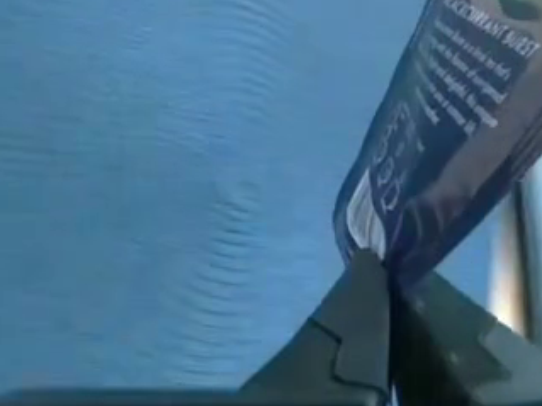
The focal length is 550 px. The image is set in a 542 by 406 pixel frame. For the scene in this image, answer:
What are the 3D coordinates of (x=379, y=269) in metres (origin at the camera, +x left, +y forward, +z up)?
(-0.018, 0.091, -0.011)

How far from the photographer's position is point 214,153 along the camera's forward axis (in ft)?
0.730

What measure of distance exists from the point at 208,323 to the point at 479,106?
155 millimetres

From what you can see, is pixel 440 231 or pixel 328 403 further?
pixel 440 231

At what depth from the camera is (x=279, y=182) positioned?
0.787 ft

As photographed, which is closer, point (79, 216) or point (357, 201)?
point (357, 201)

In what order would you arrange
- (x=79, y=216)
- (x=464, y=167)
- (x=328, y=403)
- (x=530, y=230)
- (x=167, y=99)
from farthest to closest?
(x=530, y=230), (x=167, y=99), (x=79, y=216), (x=464, y=167), (x=328, y=403)

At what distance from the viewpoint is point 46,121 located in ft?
0.610

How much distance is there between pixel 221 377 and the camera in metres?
0.217

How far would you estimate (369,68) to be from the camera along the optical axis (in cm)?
27.8

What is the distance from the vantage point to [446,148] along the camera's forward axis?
3.50 inches

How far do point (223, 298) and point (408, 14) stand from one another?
0.620ft

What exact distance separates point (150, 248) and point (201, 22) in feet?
0.301

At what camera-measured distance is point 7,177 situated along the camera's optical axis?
7.02 inches

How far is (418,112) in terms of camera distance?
10.0 centimetres

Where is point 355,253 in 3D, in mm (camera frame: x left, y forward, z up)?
(-15, 97, -9)

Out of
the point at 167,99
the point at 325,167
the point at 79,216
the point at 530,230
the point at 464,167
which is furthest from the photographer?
the point at 530,230

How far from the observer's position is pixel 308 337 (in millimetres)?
68

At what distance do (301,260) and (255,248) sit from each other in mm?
25

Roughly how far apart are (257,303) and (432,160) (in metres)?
0.149

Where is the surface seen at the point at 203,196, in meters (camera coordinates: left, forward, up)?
(0.026, 0.218, 0.003)

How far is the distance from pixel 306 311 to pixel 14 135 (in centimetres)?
13.5

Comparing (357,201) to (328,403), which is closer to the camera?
(328,403)
